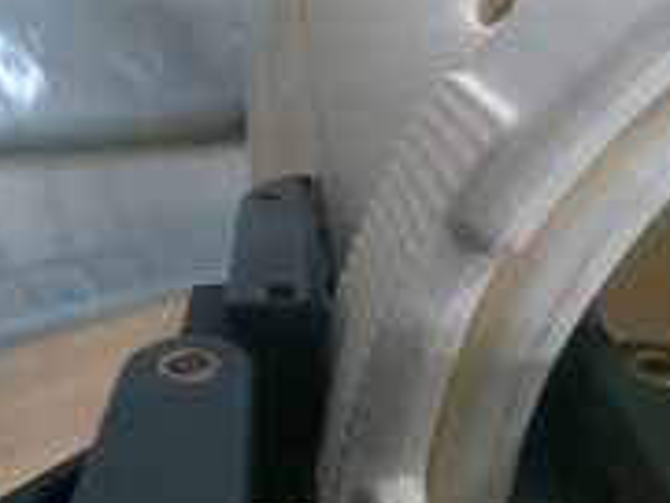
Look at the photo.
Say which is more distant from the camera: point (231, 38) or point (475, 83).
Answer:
point (231, 38)
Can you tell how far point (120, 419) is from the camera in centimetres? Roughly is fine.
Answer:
approximately 7 cm
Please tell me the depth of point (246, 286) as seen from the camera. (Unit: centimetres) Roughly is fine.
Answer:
approximately 9 cm
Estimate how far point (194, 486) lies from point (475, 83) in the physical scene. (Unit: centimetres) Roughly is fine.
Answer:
approximately 4 cm
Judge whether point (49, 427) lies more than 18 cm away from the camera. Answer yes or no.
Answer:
yes
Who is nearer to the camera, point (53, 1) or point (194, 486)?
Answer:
point (194, 486)
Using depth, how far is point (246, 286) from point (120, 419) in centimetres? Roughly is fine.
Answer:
approximately 2 cm
